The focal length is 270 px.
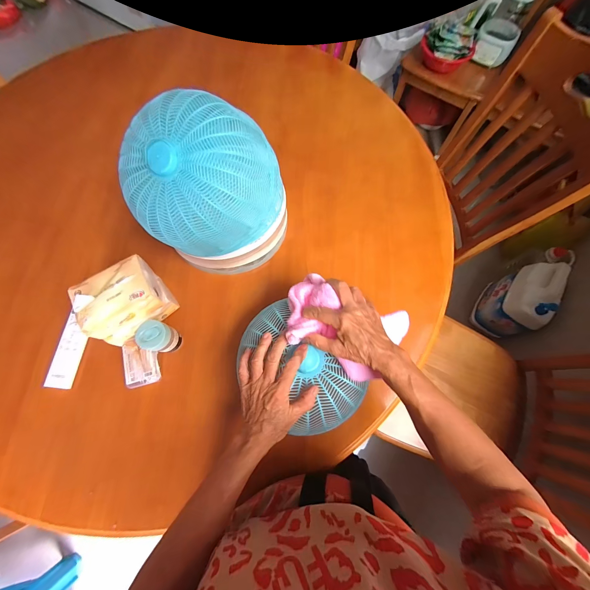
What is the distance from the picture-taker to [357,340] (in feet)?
1.141

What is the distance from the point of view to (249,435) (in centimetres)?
35.1

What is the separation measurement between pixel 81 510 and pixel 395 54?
1913mm

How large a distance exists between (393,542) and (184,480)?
34.7 cm

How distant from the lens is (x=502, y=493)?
0.261m

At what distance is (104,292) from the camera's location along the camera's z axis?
0.434 meters

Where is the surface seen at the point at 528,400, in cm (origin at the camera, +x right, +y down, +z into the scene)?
(67.0, 30.3, 76.3)

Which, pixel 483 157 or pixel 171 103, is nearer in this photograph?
pixel 171 103

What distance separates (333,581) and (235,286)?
0.429 meters

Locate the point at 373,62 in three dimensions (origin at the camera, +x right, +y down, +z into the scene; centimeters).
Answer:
(39.9, -118.2, 134.9)

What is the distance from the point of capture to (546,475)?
0.650m

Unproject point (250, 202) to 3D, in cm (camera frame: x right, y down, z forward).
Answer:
(-6.9, -14.6, 41.8)

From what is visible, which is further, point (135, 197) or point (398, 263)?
point (398, 263)

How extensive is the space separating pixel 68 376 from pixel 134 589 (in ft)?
1.197

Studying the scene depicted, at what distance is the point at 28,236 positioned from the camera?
558 millimetres

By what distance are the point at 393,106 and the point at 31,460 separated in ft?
3.482

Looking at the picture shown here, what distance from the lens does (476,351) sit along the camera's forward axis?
2.621 feet

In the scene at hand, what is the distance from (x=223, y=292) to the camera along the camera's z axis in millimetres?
529

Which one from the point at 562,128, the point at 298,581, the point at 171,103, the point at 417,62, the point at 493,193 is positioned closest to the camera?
the point at 298,581

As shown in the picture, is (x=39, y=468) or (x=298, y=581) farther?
(x=39, y=468)

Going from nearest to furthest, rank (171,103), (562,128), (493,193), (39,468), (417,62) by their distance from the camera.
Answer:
(171,103) < (39,468) < (562,128) < (493,193) < (417,62)

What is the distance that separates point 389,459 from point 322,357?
93.7cm

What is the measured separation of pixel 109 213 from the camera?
1.941 feet
